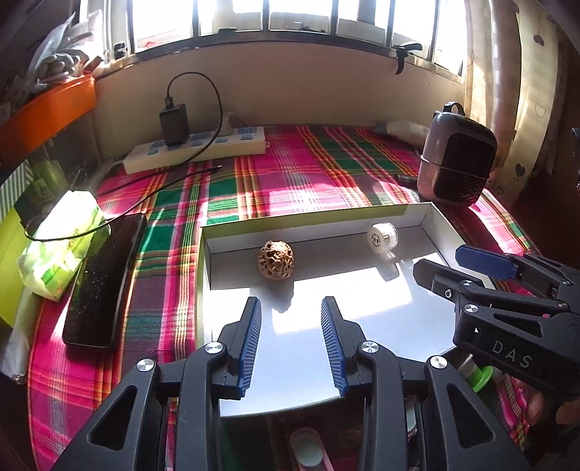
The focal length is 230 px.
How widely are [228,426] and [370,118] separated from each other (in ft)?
1.973

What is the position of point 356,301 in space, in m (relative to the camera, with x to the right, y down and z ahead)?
(0.054, 0.053, 0.178)

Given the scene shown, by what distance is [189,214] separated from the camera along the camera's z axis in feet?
0.820

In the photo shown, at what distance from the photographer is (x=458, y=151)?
22.1cm

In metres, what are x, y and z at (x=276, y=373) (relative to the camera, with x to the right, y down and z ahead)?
(-0.009, 0.093, 0.136)

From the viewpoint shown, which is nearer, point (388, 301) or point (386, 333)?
point (386, 333)

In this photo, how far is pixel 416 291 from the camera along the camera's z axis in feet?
0.604

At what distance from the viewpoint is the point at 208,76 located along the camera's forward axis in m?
0.361

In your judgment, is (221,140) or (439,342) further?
(221,140)

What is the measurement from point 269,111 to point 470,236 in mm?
438

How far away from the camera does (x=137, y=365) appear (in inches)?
2.34

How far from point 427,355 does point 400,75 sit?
1.862 ft

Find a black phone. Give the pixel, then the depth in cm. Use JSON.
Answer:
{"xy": [103, 278], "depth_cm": 16.7}

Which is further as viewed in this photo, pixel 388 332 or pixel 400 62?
pixel 400 62

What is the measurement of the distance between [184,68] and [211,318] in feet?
1.496

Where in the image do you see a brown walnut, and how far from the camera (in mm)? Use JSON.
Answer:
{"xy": [276, 260], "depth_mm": 176}

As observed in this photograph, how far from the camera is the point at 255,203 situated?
0.863 feet

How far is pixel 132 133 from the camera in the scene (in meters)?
0.383

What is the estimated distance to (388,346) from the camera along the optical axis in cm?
14.9

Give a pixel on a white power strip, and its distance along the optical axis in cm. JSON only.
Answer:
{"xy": [194, 147], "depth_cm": 33.2}
